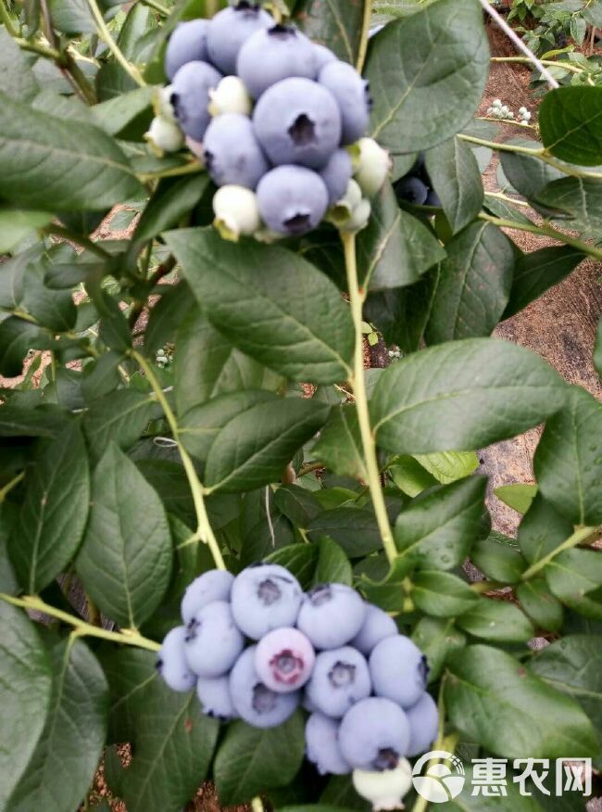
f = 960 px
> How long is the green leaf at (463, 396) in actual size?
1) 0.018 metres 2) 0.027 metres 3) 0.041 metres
3
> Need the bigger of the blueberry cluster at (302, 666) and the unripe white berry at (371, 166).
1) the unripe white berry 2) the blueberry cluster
2
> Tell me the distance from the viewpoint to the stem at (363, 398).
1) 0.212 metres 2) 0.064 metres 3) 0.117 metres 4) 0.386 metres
1
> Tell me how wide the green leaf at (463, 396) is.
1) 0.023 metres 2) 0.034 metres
1
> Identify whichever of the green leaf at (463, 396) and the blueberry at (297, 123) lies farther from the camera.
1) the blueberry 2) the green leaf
2
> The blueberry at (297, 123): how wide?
0.016 metres.
